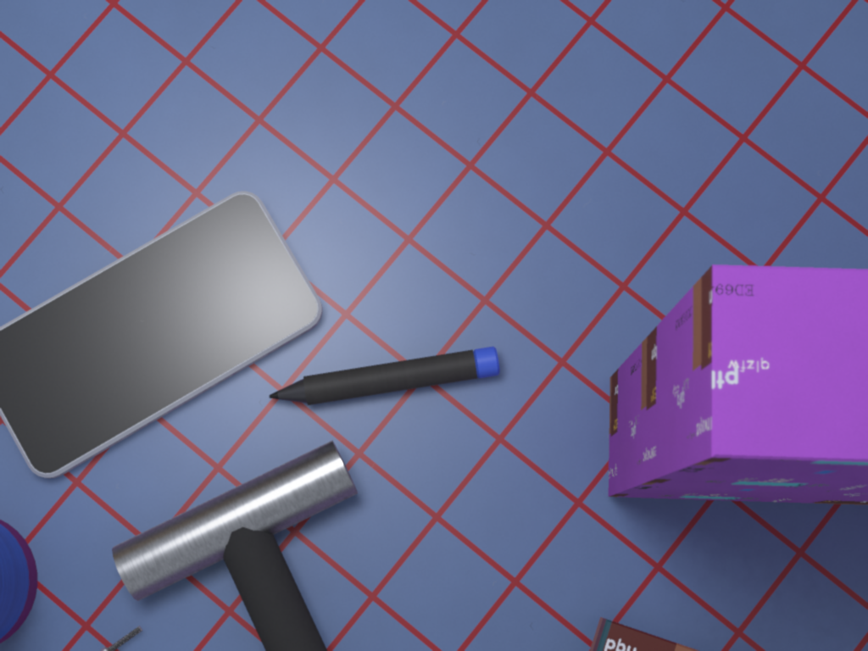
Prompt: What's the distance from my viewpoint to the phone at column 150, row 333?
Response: Around 70.2 cm

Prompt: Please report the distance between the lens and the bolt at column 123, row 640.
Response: Around 68.5 cm

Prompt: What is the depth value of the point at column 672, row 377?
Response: Around 50.6 cm

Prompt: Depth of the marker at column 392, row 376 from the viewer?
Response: Around 69.3 cm

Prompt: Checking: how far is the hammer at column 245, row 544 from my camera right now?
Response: Around 67.0 cm

